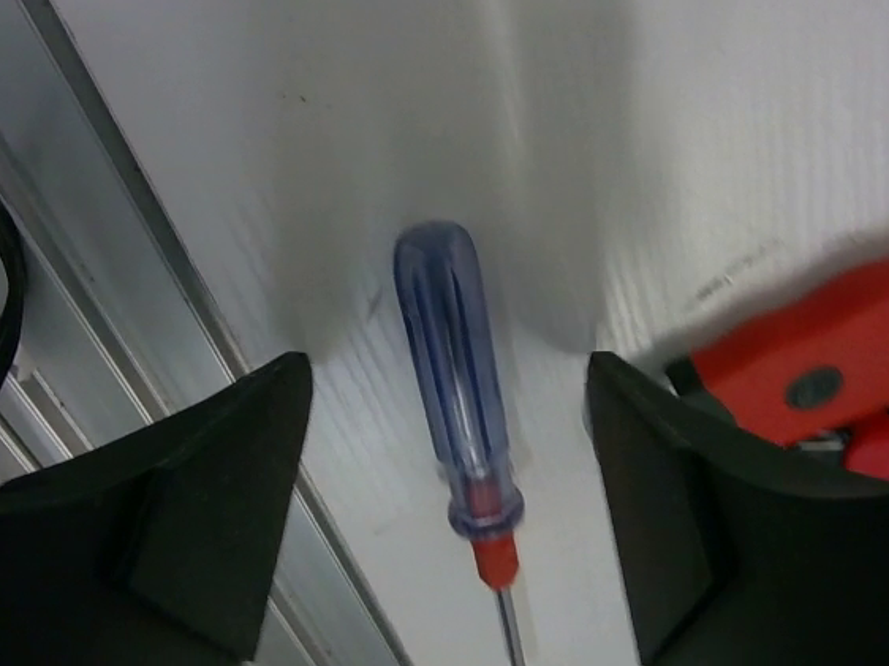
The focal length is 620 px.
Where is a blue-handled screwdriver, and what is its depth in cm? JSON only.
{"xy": [437, 271], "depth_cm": 13.2}
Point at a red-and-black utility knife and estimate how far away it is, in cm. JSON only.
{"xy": [883, 334], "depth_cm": 13.9}
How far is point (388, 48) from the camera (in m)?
0.122
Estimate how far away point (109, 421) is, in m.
0.162
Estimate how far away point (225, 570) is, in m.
0.101
